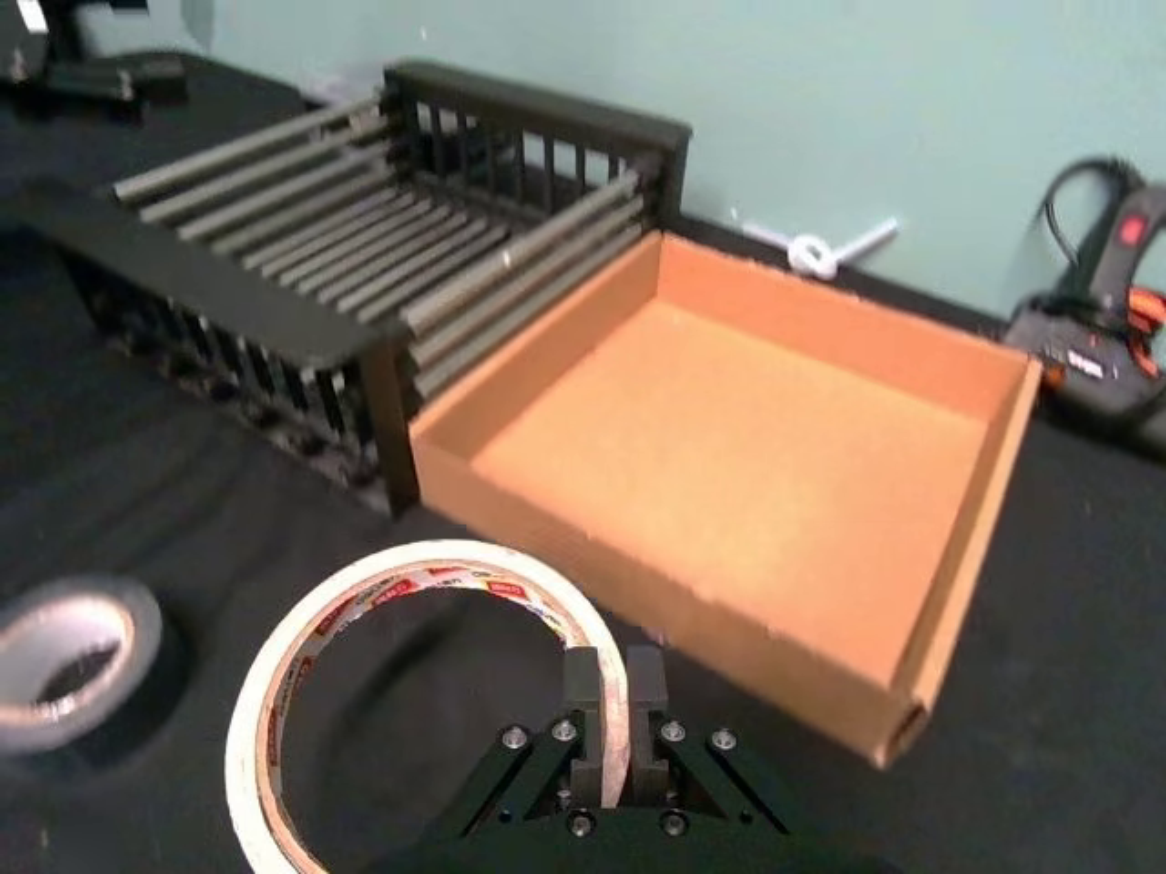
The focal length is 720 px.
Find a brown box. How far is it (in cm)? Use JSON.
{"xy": [755, 456], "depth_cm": 32.4}
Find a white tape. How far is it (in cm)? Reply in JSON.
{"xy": [410, 569], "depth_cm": 19.0}
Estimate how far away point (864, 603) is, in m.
0.27
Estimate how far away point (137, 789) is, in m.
0.21
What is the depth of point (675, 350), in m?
0.38
